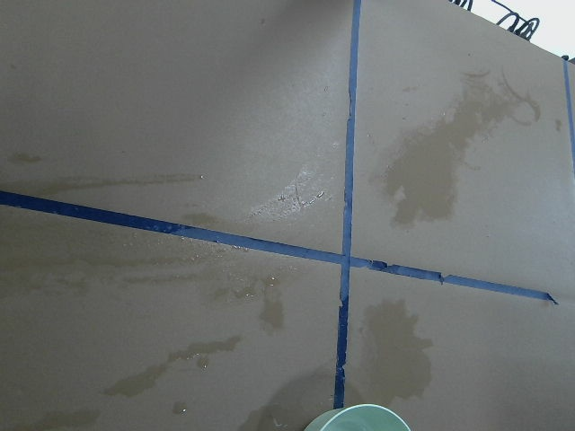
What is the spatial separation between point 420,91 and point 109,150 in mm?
374

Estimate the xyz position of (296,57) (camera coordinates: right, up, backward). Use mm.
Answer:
(9, 174, -454)

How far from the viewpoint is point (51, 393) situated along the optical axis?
297mm

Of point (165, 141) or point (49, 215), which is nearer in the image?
point (49, 215)

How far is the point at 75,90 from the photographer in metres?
0.351

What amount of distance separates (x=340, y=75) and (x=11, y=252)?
14.38 inches

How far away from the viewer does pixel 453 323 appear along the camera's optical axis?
1.520ft

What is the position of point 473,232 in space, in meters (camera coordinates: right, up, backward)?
(0.226, -0.017, -0.508)

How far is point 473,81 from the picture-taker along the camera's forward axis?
572 millimetres

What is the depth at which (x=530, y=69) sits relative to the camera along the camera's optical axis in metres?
0.636

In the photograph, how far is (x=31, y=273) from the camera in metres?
0.309

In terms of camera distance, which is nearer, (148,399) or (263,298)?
(148,399)

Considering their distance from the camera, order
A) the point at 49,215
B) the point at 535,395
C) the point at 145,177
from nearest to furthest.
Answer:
the point at 49,215, the point at 145,177, the point at 535,395

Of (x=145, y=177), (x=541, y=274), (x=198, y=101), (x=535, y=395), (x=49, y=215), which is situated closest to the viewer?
(x=49, y=215)

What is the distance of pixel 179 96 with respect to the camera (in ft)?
1.275

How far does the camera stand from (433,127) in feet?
1.706

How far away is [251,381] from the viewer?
358 millimetres

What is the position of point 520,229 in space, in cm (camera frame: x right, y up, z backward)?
(30.3, -1.5, -54.4)

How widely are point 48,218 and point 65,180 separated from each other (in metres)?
0.034

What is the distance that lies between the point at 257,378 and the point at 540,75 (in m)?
0.618

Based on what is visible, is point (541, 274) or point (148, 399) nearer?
point (148, 399)

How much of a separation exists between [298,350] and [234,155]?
19.1 centimetres

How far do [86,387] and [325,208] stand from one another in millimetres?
260
